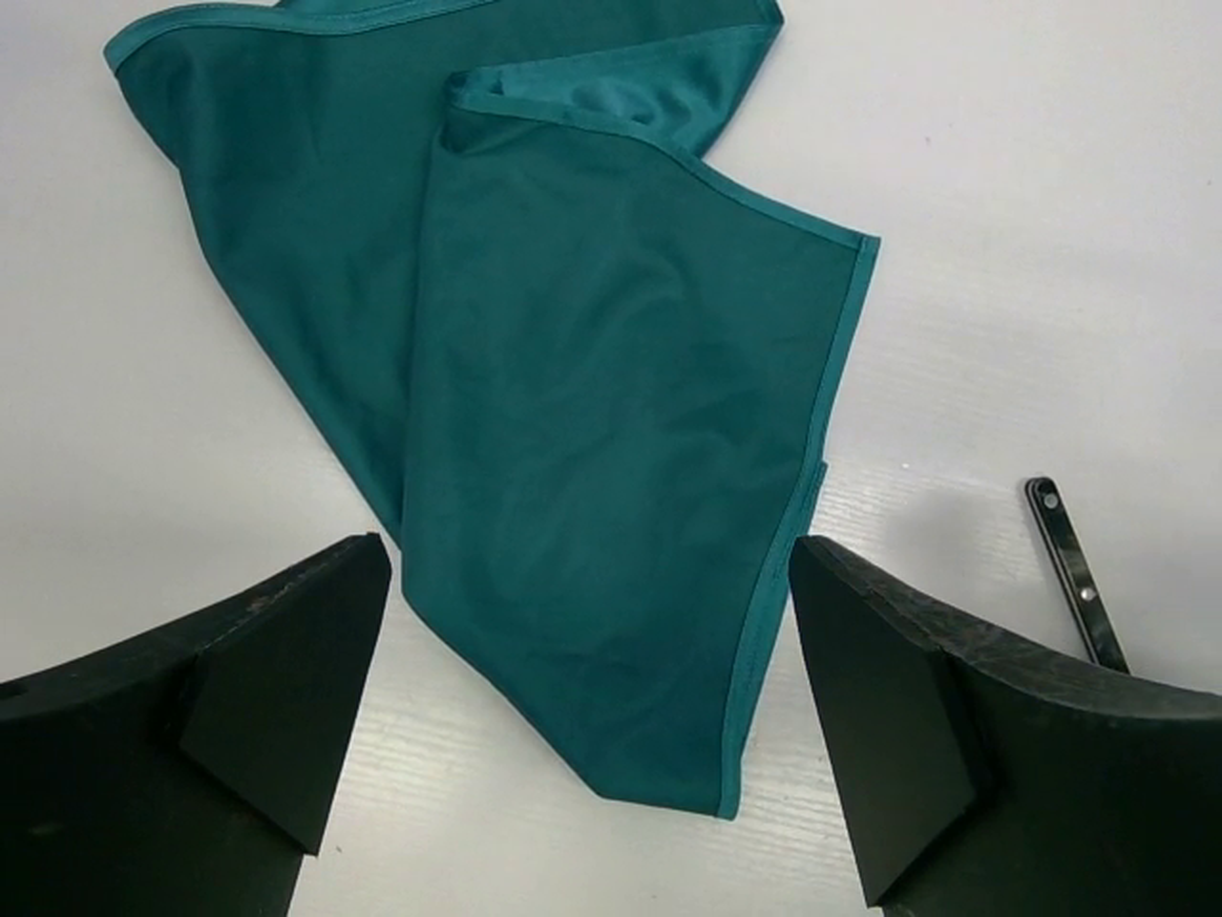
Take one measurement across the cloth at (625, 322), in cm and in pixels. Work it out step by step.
True size: about 25.3 cm
Opposite edges: (346, 464), (824, 222)
Size in pixels = sqrt((824 - 346)^2 + (464 - 222)^2) = 536 px
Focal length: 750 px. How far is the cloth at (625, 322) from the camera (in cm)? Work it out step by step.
Depth = focal length * true size / size in pixels = 750 * 25.3 / 536 = 35.4 cm
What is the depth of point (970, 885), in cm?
7.9
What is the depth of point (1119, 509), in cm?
36.0
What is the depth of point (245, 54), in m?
0.317
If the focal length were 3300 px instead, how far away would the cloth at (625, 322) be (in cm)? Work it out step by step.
Depth = focal length * true size / size in pixels = 3300 * 25.3 / 536 = 155.8 cm
